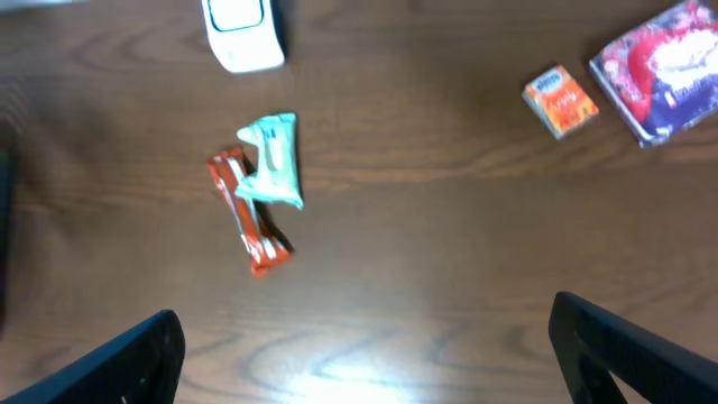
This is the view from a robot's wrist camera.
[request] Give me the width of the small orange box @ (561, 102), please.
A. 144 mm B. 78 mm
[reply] B.
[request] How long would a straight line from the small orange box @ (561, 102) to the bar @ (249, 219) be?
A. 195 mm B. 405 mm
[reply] B.
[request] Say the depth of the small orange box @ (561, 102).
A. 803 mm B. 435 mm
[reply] B.
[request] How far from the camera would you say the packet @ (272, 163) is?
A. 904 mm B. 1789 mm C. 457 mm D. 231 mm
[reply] C.
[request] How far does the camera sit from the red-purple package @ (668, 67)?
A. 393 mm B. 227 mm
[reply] A.
